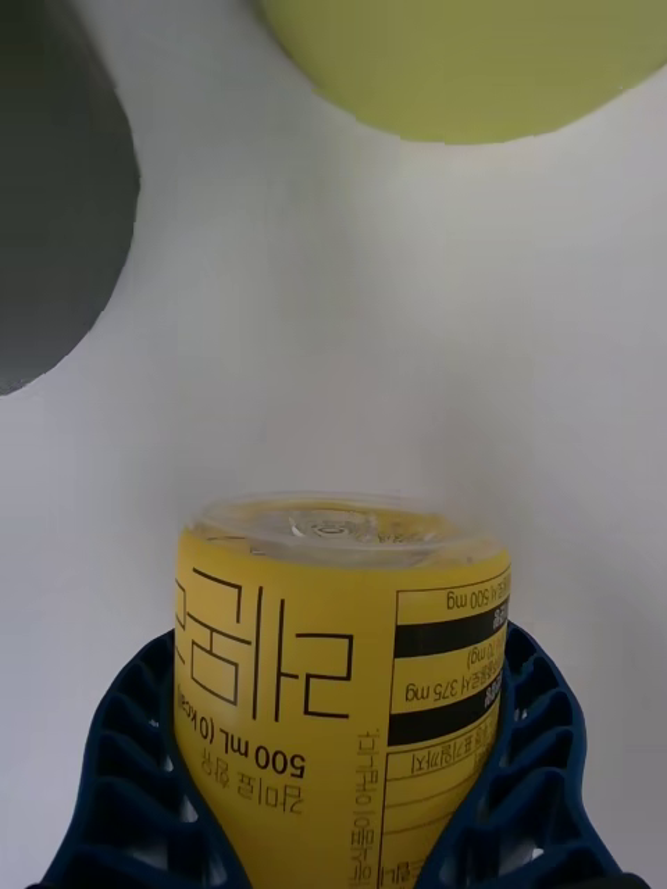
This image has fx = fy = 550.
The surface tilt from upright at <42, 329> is 1°.
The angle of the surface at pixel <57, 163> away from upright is 3°.
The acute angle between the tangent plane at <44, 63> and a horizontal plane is 87°.
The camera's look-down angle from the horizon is 78°.
